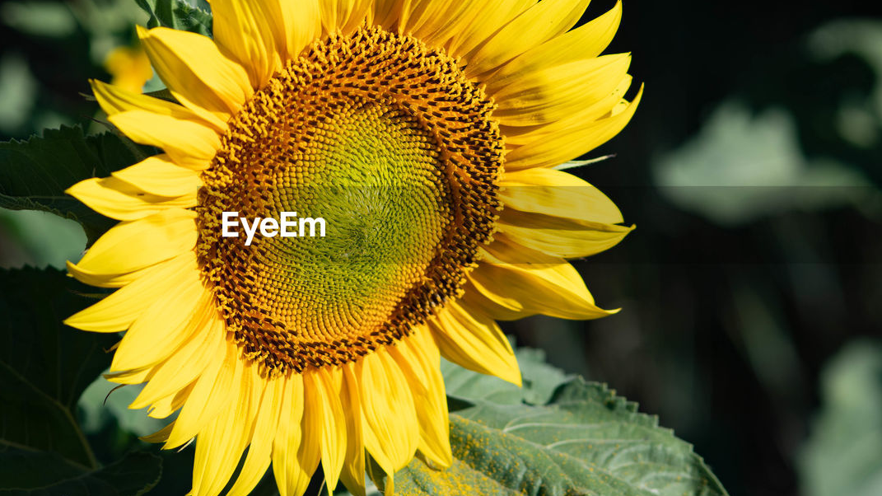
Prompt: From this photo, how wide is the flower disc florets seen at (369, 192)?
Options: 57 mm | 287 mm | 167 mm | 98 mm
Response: 98 mm

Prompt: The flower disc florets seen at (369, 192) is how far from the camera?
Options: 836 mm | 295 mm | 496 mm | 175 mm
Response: 496 mm

